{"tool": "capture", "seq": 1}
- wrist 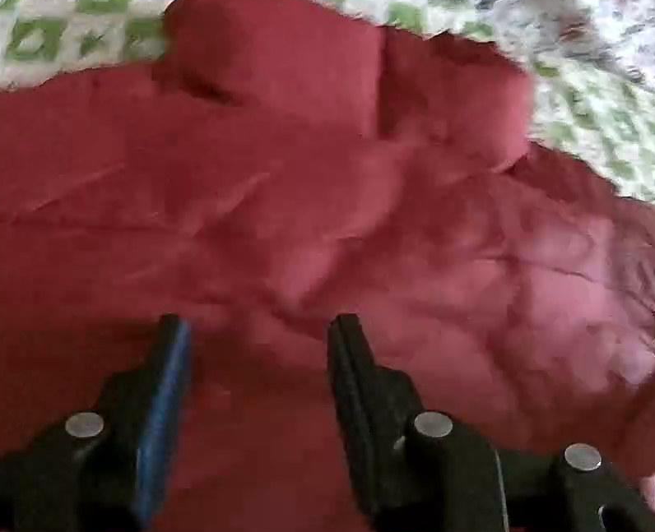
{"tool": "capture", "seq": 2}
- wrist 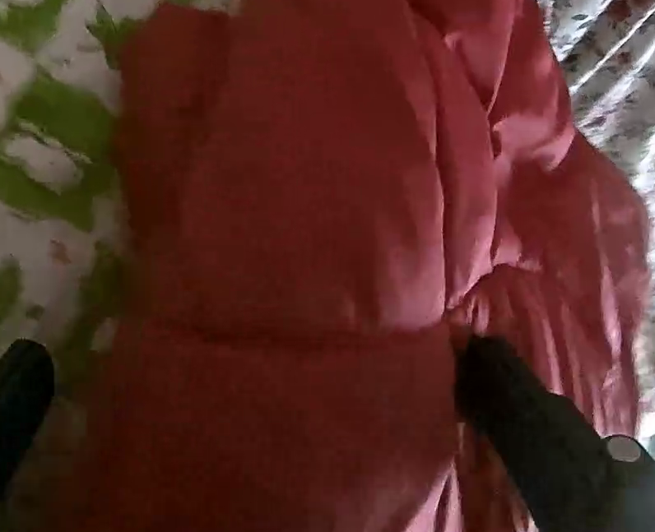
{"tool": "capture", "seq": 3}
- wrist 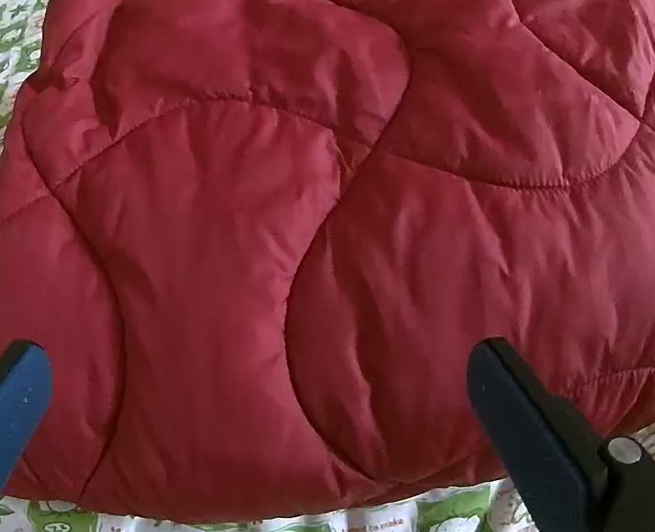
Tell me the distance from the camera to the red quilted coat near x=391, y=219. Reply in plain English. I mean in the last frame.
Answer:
7.1 inches or so.
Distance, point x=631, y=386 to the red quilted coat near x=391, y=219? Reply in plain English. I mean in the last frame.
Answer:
Around 4.5 inches.
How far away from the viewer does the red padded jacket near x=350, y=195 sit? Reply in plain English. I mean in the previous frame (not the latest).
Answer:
The depth is 3.5 inches.
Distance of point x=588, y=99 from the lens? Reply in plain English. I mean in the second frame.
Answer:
Its depth is about 16.3 inches.
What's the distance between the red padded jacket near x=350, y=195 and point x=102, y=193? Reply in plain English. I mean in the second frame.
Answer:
That's roughly 3.1 inches.
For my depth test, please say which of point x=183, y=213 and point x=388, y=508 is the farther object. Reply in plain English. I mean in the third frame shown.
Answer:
Point x=388, y=508 lies farther out.
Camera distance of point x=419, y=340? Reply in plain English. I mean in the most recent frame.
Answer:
That's 6.5 inches.
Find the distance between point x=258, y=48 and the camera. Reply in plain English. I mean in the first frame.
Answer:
The camera is 10.2 inches from point x=258, y=48.
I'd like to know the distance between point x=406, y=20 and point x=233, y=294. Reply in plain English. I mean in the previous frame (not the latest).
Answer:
About 2.7 inches apart.
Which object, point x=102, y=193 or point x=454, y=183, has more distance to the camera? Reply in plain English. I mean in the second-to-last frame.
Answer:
Farther: point x=102, y=193
